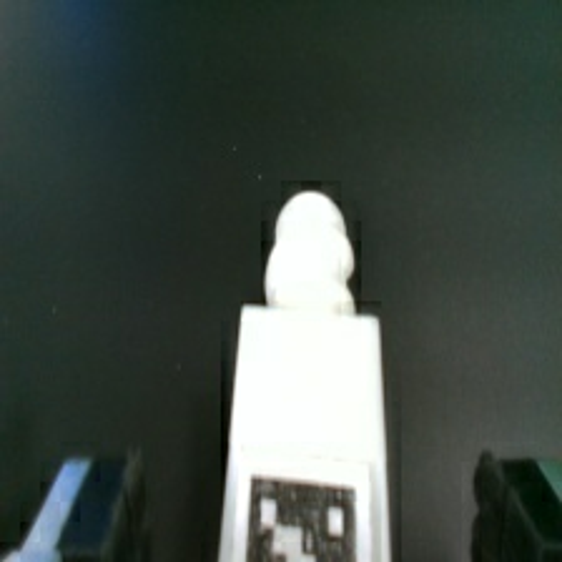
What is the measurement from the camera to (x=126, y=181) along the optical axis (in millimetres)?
144

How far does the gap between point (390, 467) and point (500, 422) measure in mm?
32

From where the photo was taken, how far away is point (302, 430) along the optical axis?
0.078 meters

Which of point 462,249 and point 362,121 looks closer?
point 462,249

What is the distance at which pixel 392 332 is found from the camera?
12.1 centimetres

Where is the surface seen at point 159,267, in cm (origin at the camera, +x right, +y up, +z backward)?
(-4.1, 0.2, -13.0)

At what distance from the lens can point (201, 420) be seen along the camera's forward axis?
0.112m

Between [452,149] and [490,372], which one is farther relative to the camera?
[452,149]

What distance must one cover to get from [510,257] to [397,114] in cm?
5.0

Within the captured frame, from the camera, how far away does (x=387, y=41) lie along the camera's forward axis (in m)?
0.171

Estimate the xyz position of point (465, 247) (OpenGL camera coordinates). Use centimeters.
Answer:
(6.0, 0.6, -13.2)

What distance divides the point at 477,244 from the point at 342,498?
85 millimetres

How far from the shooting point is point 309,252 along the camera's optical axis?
0.102m

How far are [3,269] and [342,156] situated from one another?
11.7cm

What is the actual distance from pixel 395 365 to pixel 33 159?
13.6 cm

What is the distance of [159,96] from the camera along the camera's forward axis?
0.160 m

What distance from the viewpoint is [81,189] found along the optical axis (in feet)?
0.468

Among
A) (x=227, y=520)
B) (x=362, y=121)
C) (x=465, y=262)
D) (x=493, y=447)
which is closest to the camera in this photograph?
(x=227, y=520)

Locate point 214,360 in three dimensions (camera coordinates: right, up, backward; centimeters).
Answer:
(-2.1, -1.4, -11.8)

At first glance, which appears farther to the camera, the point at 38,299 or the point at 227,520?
the point at 38,299

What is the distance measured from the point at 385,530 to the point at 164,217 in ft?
0.317

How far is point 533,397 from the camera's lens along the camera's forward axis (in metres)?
0.113

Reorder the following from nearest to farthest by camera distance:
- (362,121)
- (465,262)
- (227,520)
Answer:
1. (227,520)
2. (465,262)
3. (362,121)
